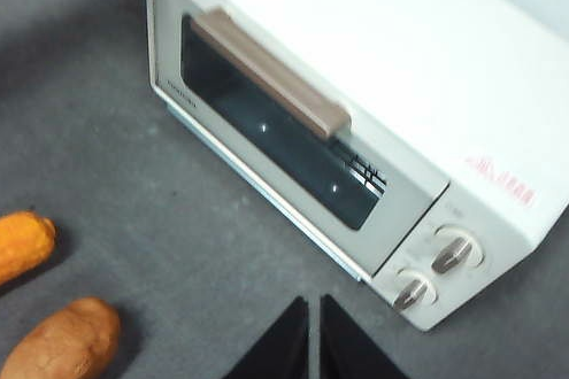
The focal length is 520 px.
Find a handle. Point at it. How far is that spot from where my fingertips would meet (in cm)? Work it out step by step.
Where the fingertips would meet: at (315, 312), depth ≈ 12.3 cm
Handle: at (304, 102), depth ≈ 34.9 cm
Forward = object depth − fingertip depth = 34.9 − 12.3 = 22.6 cm
Right of the fingertips ≈ -0.6 cm
Down from the fingertips ≈ -8.7 cm
Total distance = √(forward² + right² + down²) = √(22.6² + (-0.6)² + (-8.7)²) = 24.2 cm
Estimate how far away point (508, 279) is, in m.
0.54
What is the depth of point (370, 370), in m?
0.08
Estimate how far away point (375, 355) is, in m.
0.09
